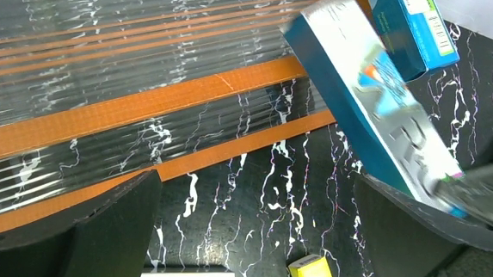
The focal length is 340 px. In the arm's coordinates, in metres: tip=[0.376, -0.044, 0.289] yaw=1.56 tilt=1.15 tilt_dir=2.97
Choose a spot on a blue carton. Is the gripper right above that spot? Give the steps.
Blue carton: at (409, 21)
Going straight down, the gripper lands at: (183, 209)
Gap right in the image ≈ 0.174 m
Gap up in the image ≈ 0.173 m
Image right, in the arm's axes = (cos(yaw), sin(yaw)) = (cos(1.56), sin(1.56)) = (0.011, 1.000)
Image up, in the arm's axes = (-sin(yaw), cos(yaw)) = (-1.000, 0.011)
Move = gap right × image right + gap up × image up = 0.174 × (0.011, 1.000) + 0.173 × (-1.000, 0.011) = (-0.171, 0.176) m
New position = tip + move = (0.376, -0.044) + (-0.171, 0.176) = (0.205, 0.132) m
Distance to move = √((-0.171)² + 0.176²) = 0.245 m
Lined up (within 0.02 m)? 0.245 ≥ 0.02, so no
